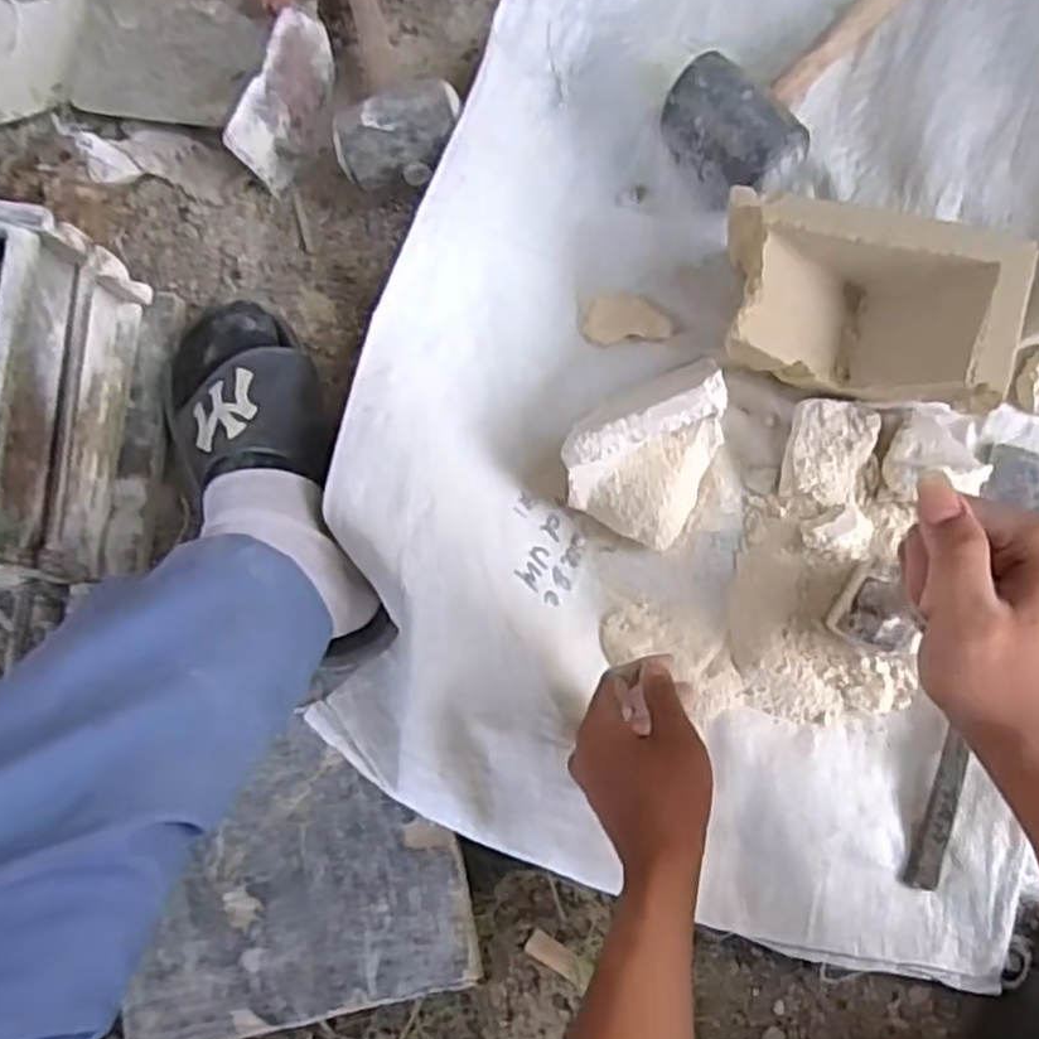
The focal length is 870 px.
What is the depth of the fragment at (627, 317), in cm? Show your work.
Endpoints: (579, 326), (671, 318)
True size ≈ 6.9 cm
Size in pixels = √((671 − 579)² + (326 − 318)²) = 92 px
Distance from the camera = focal length × true size / size in pixels = 870 × 6.9 / 92 = 65.2 cm
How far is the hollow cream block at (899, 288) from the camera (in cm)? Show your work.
Endpoints: (728, 251), (1029, 300)
True size ≈ 20.9 cm
Size in pixels = √((1029 − 728)² + (300 − 251)²) = 305 px
Distance from the camera = focal length × true size / size in pixels = 870 × 20.9 / 305 = 59.6 cm
